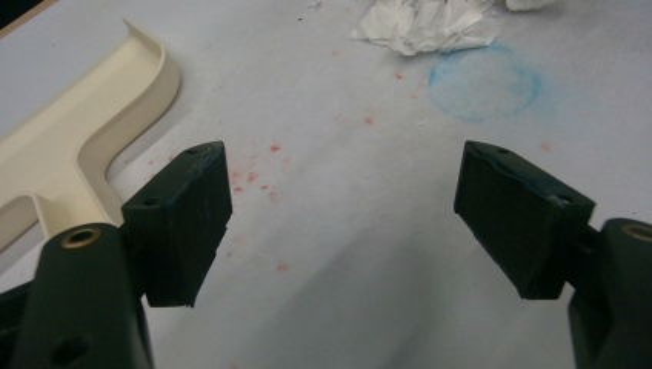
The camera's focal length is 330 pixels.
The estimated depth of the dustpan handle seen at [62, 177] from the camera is 18.8 centimeters.
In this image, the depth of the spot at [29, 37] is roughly 29.9 centimeters.
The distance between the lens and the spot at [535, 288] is 7.4 centimeters.
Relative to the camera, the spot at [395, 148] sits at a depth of 14.2 centimeters.
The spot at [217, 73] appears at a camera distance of 20.0 centimeters.
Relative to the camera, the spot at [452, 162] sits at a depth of 13.2 centimeters.
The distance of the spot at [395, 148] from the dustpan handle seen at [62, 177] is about 18.5 centimeters.
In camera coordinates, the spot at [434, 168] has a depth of 13.3 centimeters.
